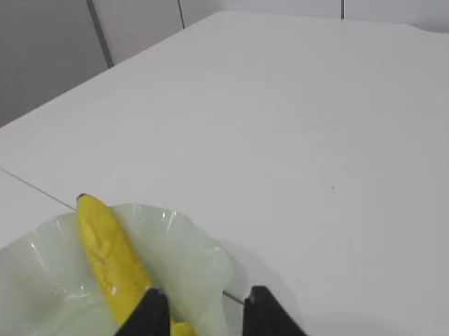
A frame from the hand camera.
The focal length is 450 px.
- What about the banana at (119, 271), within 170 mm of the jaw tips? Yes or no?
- No.
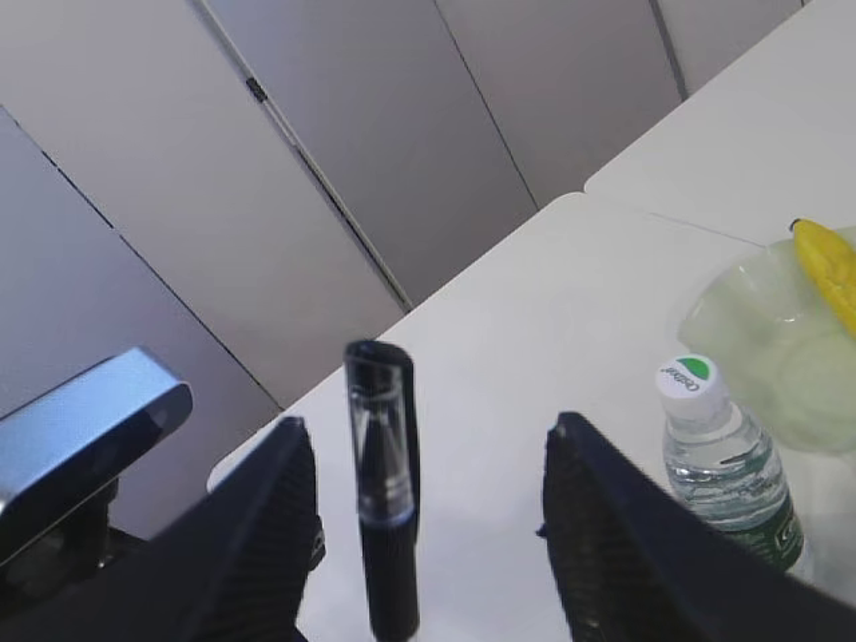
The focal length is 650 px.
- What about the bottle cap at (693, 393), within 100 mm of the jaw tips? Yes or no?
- No.
